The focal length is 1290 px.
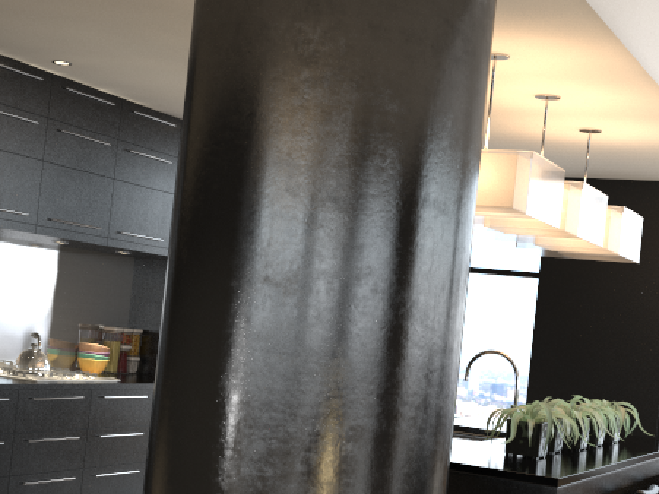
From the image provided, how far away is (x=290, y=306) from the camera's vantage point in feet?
11.2

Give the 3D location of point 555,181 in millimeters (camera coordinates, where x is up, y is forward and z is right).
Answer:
(271, 5591, 943)

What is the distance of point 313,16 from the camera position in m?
3.45

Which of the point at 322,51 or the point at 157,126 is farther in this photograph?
the point at 157,126

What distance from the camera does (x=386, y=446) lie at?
3.50m

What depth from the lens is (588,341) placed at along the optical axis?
926 centimetres

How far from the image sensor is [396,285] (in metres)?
3.51

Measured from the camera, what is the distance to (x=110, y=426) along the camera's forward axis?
25.2 feet

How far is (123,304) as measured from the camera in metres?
9.01

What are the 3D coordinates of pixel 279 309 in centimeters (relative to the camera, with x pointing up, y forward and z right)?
(-16, 341, -13)

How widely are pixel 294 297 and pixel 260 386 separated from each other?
9.9 inches

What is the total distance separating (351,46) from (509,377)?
6385mm

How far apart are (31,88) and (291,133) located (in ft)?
12.0

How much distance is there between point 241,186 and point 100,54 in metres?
3.12

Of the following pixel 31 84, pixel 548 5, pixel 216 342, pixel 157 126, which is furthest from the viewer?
pixel 157 126

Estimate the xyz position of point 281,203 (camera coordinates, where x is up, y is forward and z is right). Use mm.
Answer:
(113, 3424, -129)

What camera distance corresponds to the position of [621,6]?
5.14 metres

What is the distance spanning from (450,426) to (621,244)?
347 centimetres

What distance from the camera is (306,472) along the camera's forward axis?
340 centimetres

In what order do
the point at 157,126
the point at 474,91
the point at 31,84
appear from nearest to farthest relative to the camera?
the point at 474,91 < the point at 31,84 < the point at 157,126

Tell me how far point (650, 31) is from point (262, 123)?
279 cm

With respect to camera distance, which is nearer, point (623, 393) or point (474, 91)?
point (474, 91)

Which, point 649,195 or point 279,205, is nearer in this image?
point 279,205
